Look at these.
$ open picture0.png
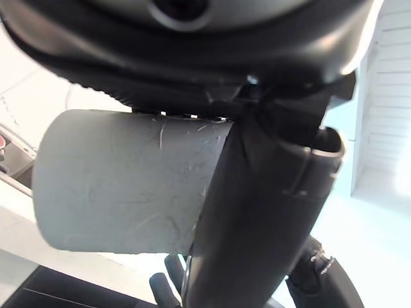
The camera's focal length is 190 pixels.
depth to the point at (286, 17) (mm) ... 39
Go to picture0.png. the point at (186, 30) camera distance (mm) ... 41
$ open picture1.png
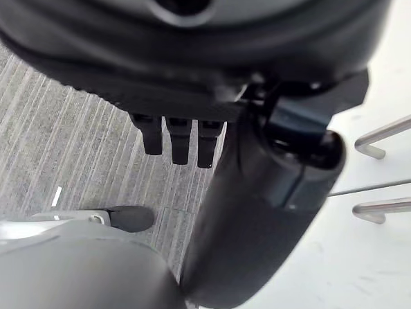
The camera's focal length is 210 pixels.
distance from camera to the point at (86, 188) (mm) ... 586
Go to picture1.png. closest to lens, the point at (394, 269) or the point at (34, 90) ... point at (394, 269)
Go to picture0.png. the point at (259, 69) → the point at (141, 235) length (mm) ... 74
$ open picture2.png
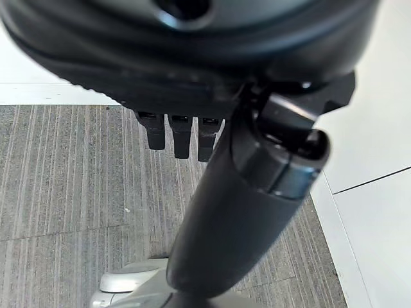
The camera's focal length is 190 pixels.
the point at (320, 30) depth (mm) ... 39
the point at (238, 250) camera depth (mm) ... 63
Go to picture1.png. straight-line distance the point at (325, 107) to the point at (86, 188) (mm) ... 650
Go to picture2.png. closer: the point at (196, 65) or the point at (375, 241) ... point at (196, 65)
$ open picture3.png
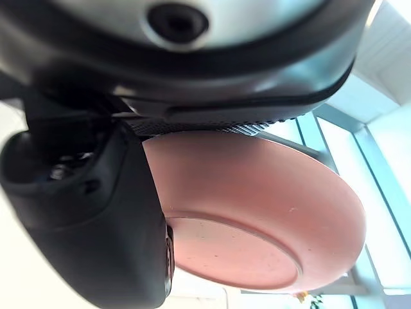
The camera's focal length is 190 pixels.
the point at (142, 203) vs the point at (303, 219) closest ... point at (142, 203)
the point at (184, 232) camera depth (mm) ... 134
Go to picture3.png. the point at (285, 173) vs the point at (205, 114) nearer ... point at (205, 114)
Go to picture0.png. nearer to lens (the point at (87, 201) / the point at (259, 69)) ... point at (259, 69)
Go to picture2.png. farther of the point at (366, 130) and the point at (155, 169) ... point at (155, 169)
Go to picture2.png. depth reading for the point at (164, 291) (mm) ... 88
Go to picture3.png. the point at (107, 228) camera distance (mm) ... 54
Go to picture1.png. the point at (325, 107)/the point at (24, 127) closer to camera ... point at (325, 107)
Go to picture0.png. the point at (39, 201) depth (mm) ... 74
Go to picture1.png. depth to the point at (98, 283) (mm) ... 70
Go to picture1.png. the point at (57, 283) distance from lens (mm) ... 67
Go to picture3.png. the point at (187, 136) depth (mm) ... 96
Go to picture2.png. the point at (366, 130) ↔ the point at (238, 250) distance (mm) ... 614
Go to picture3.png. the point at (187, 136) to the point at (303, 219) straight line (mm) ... 69
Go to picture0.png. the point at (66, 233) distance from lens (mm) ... 77
